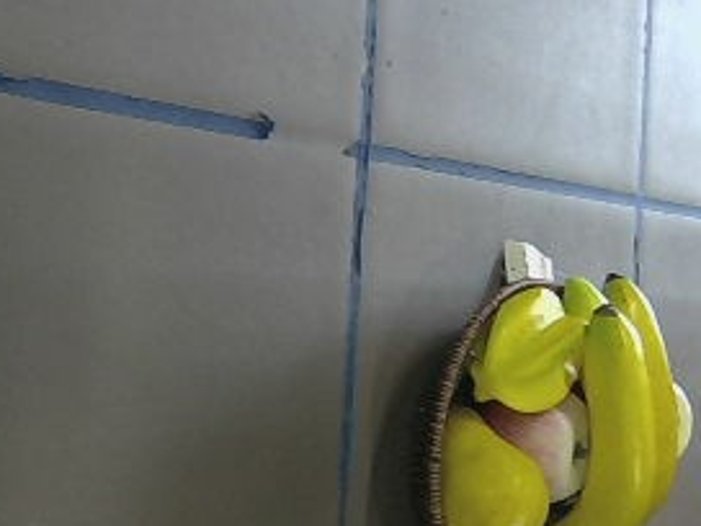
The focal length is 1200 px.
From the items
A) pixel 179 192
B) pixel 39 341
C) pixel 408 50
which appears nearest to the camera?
pixel 39 341

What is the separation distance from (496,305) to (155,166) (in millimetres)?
271

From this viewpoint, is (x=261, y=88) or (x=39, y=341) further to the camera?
(x=261, y=88)

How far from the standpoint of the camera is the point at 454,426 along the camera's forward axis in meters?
0.751

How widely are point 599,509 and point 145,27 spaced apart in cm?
44.0

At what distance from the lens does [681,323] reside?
1.125 metres

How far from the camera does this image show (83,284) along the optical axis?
55.0cm

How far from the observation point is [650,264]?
1.069 m

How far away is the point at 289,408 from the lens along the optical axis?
0.675 metres

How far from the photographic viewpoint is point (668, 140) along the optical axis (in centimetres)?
109.3

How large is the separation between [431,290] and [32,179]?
1.091 ft

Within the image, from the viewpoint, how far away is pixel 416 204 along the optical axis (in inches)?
30.40

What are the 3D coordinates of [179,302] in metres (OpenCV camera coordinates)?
(-0.086, 0.020, 0.601)

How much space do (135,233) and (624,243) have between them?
55.8cm

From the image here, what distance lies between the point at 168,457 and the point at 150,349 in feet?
0.186

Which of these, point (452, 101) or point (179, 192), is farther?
point (452, 101)

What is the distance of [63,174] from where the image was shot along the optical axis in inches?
21.18

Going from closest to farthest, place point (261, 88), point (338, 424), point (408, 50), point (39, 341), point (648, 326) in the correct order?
point (39, 341) → point (261, 88) → point (338, 424) → point (408, 50) → point (648, 326)

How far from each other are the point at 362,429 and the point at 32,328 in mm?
261

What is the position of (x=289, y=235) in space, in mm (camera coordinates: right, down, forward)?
(-34, -15, 670)

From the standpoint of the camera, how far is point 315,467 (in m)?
0.696

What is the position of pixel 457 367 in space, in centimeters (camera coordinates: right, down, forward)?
(6.5, 6.3, 74.3)
